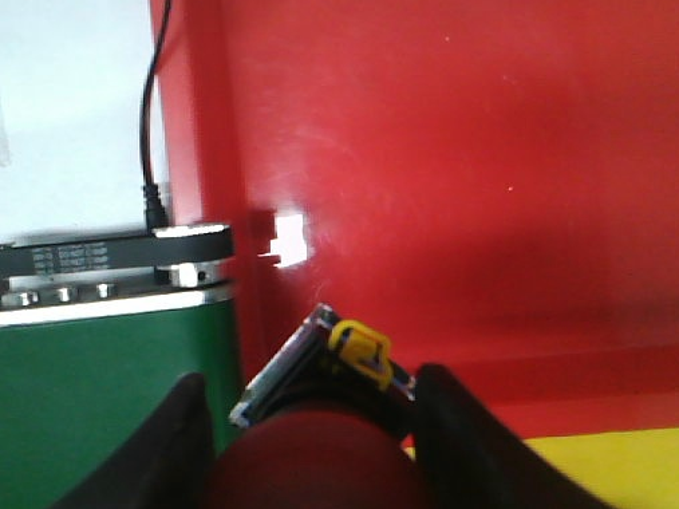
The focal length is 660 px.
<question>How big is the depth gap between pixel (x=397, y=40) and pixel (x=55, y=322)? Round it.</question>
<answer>2 inches</answer>
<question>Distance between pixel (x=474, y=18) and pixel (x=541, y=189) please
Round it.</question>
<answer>3 inches</answer>
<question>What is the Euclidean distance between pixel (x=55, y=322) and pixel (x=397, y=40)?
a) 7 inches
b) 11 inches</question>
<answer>a) 7 inches</answer>
